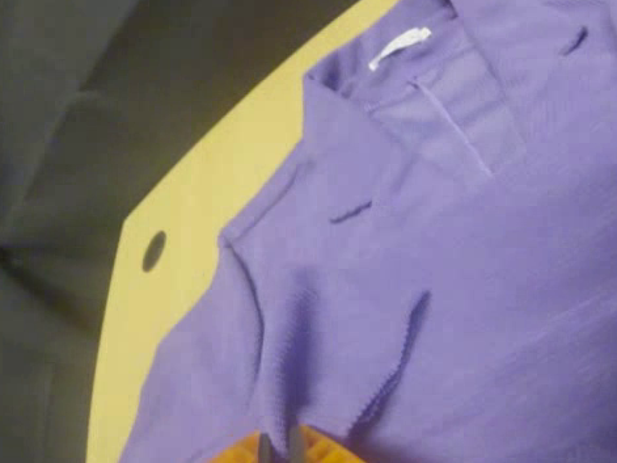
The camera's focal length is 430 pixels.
> What's the as-the-crow-flies distance from the surface at (91, 137) to the surface at (49, 154)? Report lengths in cm.
9.7cm
> What's the as-the-crow-flies distance from the surface at (54, 88) to the surface at (491, 374)? Report lengths in cm.
59.7cm
> What's the as-the-crow-flies distance from the surface at (438, 4) to the surface at (270, 24)? Report lengths in cm.
22.9cm
